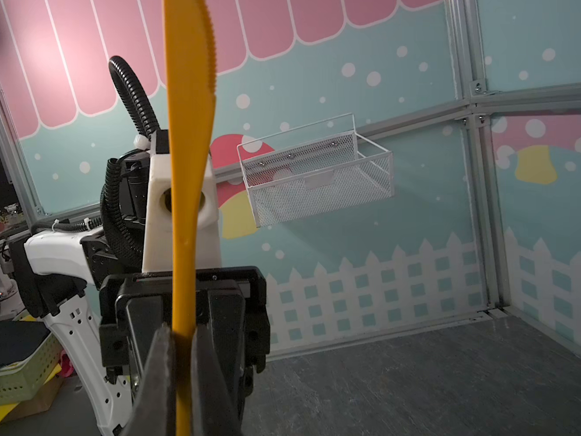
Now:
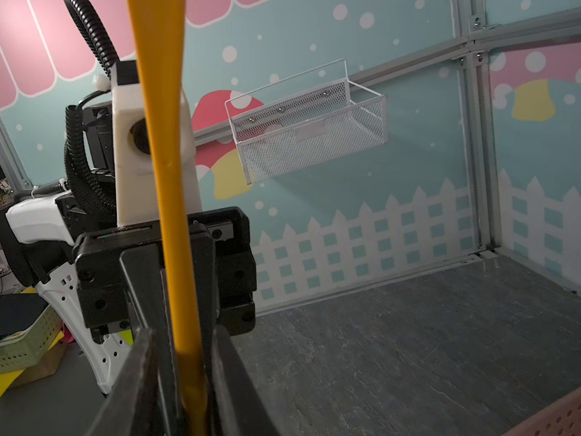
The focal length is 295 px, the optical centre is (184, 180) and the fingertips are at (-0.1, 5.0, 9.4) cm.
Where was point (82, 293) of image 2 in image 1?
[103, 333]
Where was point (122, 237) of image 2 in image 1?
[146, 284]
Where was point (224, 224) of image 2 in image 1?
[242, 283]
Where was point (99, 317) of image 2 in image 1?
[115, 357]
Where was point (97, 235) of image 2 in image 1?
[123, 278]
